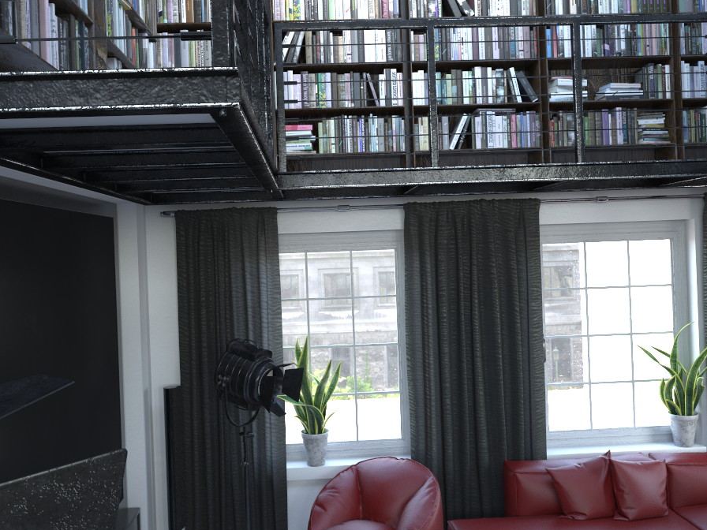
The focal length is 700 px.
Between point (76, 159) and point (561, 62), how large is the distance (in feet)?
10.8

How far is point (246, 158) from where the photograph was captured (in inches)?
100

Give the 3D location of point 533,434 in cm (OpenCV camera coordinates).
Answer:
(122, 115, 481)

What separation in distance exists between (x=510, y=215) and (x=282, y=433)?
214cm

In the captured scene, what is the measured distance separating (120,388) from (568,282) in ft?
10.4

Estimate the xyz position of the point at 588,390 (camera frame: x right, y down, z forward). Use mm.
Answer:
(1693, 907, 5104)

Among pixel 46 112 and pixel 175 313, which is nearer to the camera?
pixel 46 112

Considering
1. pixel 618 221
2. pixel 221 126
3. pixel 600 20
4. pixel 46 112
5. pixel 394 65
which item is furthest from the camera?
pixel 618 221

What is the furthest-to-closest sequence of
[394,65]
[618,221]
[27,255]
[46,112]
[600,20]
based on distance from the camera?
[618,221], [394,65], [600,20], [27,255], [46,112]

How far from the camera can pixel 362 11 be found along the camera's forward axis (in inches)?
178

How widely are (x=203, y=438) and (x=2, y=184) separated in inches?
97.7

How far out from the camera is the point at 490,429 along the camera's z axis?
484cm

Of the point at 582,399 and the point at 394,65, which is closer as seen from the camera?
the point at 394,65

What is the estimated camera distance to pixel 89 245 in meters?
3.87

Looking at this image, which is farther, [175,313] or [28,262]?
[175,313]

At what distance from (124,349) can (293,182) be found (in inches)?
64.6

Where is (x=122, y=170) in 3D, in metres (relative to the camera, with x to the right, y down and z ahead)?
(-1.09, -0.45, 3.28)

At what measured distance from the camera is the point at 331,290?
497cm

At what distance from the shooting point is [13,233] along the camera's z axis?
2858 millimetres

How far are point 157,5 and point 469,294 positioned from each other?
2.80 metres

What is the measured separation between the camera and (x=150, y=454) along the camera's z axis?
466 centimetres

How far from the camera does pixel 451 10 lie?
4585 mm

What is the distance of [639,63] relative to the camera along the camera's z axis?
479 centimetres
